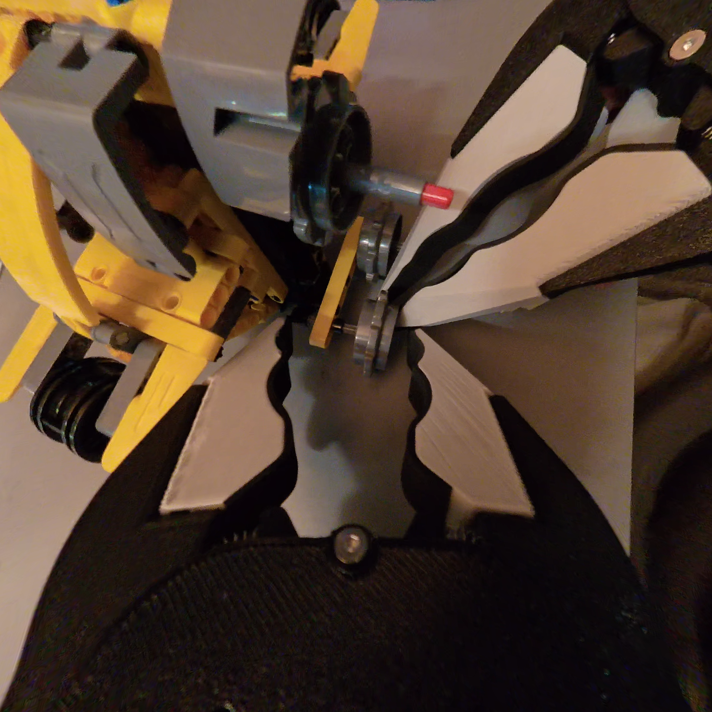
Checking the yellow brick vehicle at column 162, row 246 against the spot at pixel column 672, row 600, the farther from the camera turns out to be the spot at pixel column 672, row 600.
